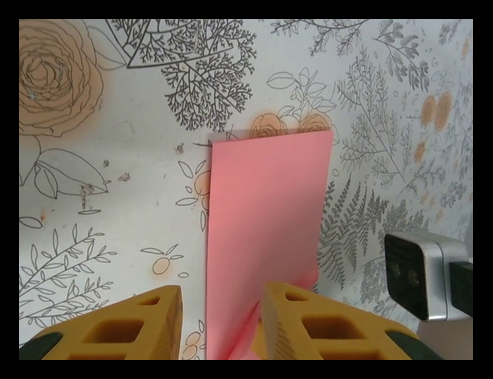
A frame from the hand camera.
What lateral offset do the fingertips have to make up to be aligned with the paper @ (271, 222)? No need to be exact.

0.03 metres to the right, roughly.

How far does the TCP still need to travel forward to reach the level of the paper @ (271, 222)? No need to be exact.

Approx. 0.08 metres.

